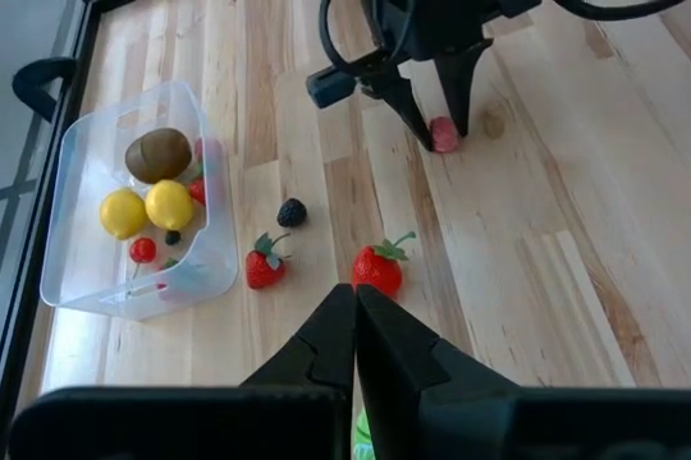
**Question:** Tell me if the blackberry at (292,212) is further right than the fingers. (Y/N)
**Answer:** N

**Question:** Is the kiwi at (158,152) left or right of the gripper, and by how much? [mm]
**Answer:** 167 millimetres left, approximately.

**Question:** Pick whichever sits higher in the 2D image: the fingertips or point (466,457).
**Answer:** The fingertips are higher in the 2D image.

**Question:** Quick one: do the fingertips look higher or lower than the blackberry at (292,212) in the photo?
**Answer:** The fingertips are lower in the photo.

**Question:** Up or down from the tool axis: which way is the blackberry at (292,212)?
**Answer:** It's down.

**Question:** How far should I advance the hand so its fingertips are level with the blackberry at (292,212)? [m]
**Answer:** Around 0.240 metres forward.

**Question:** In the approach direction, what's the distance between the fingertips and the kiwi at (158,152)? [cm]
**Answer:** About 29.6 centimetres along the axis.

